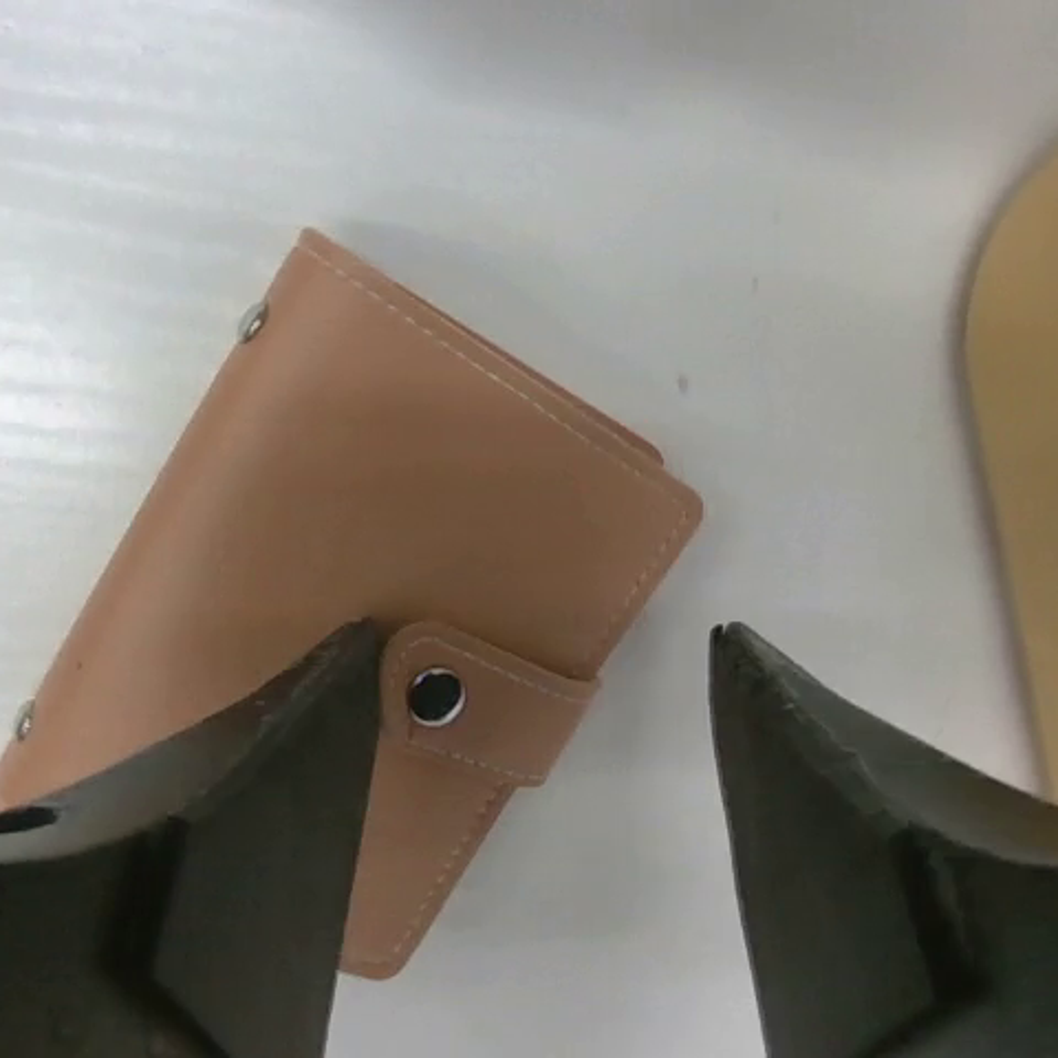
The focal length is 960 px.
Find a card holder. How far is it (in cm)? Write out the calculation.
Pixel: (395, 486)
Opposite edges: (139, 511), (555, 761)
Apparent size = √((555 − 139)² + (761 − 511)²) = 485 px
Real size ≈ 7.6 cm
Distance from the camera = focal length × real size ÷ apparent size = 960 × 7.6 ÷ 485 = 15.0 cm
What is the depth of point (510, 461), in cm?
14.3
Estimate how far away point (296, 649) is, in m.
0.14
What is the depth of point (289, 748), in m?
0.10
